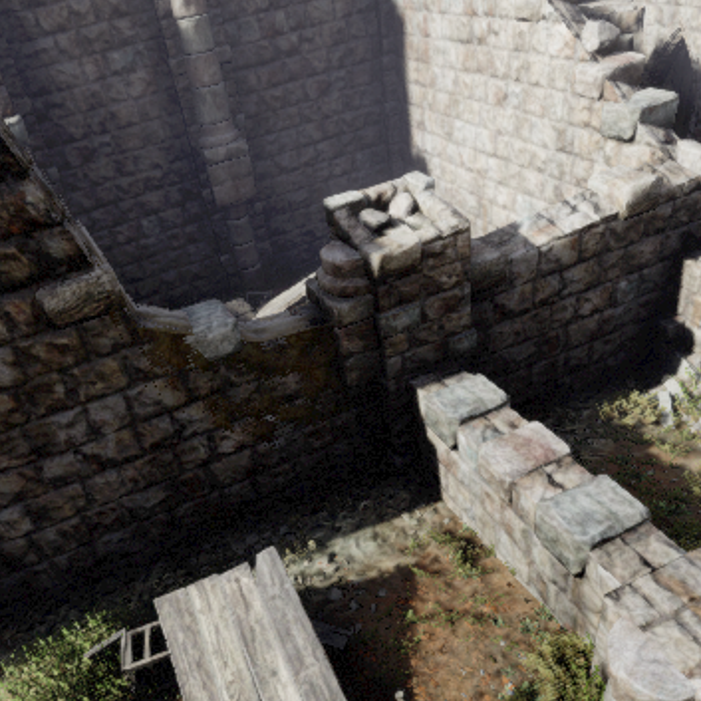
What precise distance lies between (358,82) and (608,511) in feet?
44.5

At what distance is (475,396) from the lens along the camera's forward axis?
771 centimetres

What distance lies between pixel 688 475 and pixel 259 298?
10.4m

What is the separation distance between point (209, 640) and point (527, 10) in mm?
11130

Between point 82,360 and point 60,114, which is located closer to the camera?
point 82,360

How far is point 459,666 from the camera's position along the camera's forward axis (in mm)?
6213

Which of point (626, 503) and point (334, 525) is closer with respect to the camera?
point (626, 503)

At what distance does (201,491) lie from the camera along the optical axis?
834 cm

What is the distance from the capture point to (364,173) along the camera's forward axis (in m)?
17.7

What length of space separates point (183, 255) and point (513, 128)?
840 centimetres

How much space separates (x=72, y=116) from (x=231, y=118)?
11.0ft

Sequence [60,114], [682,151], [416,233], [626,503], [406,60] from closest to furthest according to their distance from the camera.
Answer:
[626,503]
[416,233]
[682,151]
[60,114]
[406,60]

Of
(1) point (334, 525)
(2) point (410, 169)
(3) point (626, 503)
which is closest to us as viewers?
(3) point (626, 503)

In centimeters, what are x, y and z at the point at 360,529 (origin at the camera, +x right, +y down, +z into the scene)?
(14, 246, 836)

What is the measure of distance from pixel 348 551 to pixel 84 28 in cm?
1201

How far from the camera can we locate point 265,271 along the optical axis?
17.4 meters

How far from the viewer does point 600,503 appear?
5.95 meters

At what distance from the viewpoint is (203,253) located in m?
16.8

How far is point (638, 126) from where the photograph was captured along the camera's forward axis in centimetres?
1021

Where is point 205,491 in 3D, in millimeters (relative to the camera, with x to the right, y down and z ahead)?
(-1943, 1930, 8361)

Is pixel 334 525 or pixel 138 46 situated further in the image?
pixel 138 46

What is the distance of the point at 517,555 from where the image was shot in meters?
6.98

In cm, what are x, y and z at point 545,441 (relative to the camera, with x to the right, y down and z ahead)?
(213, 103, 685)
